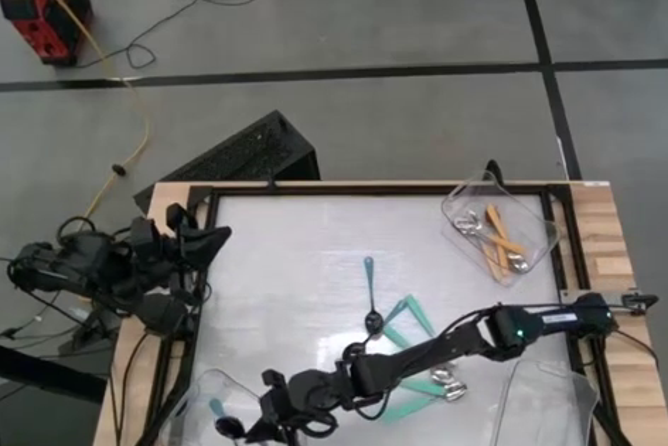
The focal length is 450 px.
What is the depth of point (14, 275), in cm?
82.4
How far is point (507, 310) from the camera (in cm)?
77.5
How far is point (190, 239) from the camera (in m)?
0.708
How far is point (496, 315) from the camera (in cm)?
77.4
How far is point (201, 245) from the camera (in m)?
0.695
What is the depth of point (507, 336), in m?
0.757
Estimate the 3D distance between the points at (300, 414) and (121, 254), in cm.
37.9
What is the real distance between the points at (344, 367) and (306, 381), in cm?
7.8
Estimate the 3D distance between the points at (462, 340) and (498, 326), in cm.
8.2
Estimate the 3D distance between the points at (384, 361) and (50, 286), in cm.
66.5
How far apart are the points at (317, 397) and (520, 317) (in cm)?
36.9
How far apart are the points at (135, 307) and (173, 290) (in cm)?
33.1
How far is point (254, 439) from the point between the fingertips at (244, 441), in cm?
2.8
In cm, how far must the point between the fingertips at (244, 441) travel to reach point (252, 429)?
2.8
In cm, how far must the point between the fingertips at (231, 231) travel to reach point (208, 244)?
3.9
